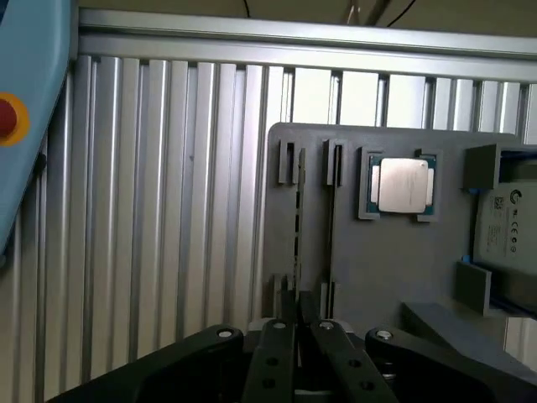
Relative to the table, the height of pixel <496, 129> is 0 millimetres.
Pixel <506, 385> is 204 millimetres above the table.
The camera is 277 millimetres above the table.
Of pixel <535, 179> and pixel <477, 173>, pixel <535, 179> is higher.
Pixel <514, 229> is 55 millimetres above the table.
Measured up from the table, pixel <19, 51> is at 45 millimetres.
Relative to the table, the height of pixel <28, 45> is 46 millimetres.
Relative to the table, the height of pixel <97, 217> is 0 millimetres.
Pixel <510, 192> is 48 millimetres above the table.
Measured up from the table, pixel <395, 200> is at 22 millimetres.
